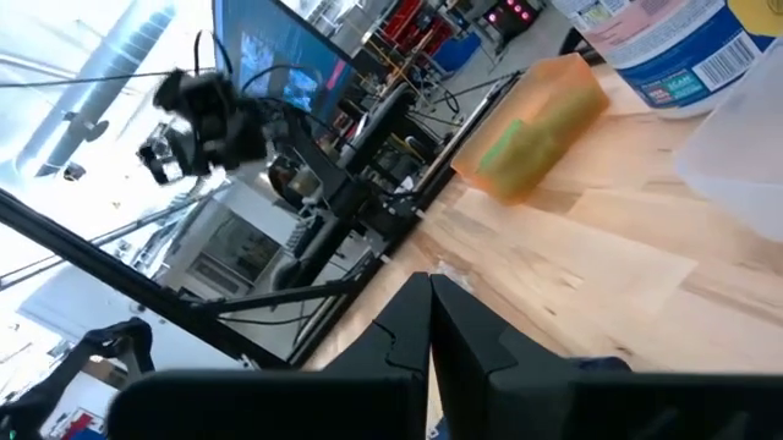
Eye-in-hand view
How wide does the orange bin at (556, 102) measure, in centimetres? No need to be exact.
Around 18 cm, I'd say.
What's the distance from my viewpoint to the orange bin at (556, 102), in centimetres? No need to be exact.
I'd estimate 45 cm.
